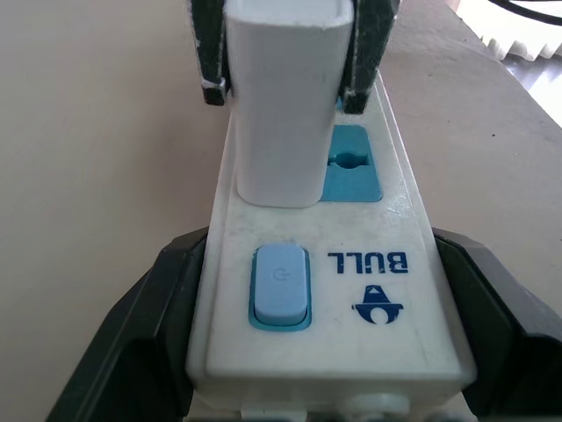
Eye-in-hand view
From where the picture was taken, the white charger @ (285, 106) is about 0.074 metres away.
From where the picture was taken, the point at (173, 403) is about 0.068 metres away.
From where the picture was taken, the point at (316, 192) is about 0.094 metres away.
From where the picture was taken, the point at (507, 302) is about 0.063 metres away.
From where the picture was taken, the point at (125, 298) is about 0.067 metres away.
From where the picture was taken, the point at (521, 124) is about 0.180 metres away.
